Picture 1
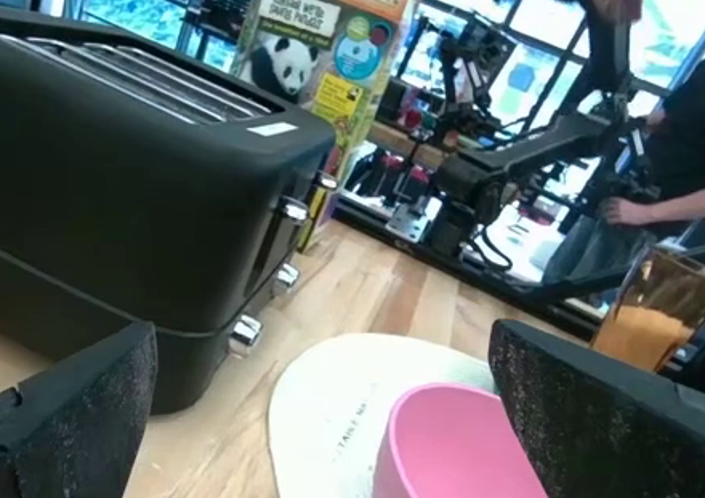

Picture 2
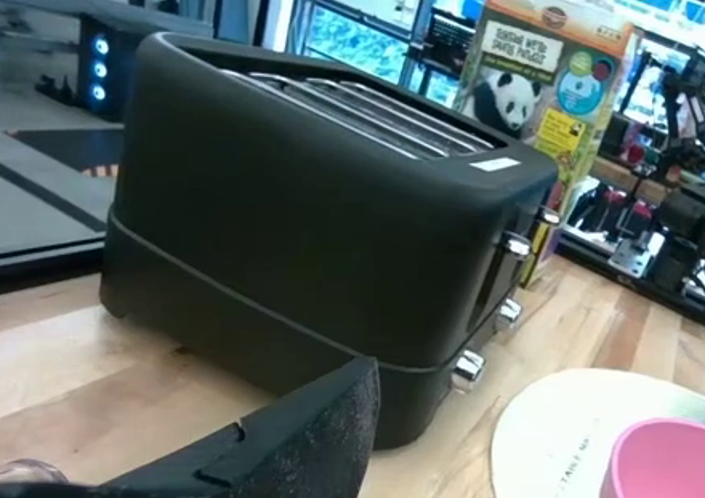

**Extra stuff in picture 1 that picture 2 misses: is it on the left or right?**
right

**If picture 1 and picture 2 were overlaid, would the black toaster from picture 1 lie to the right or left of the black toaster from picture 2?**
left

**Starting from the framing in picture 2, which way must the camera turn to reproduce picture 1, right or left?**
right

